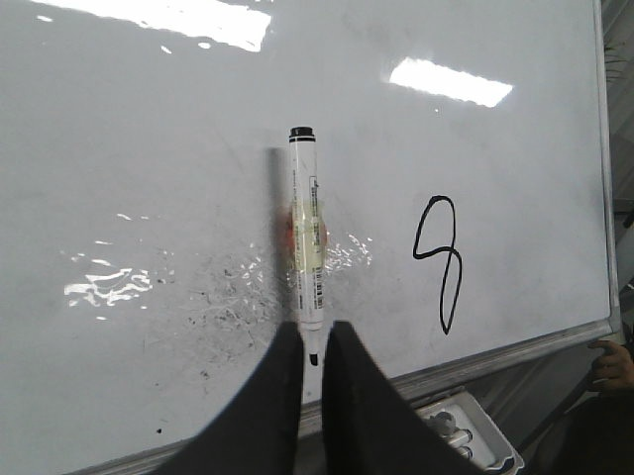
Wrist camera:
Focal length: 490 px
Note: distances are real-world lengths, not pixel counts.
[request] Say how far the spot at pixel (209, 311) is from the spot at pixel (117, 170).
[reply] around 8.8 centimeters
[request] In this picture, how far from the camera is the spot at pixel (28, 161)?
[reply] around 21.3 centimeters
[request] How much distance lies between the spot at pixel (463, 394) and the spot at pixel (234, 327), point to point?
[reply] around 43.8 centimeters
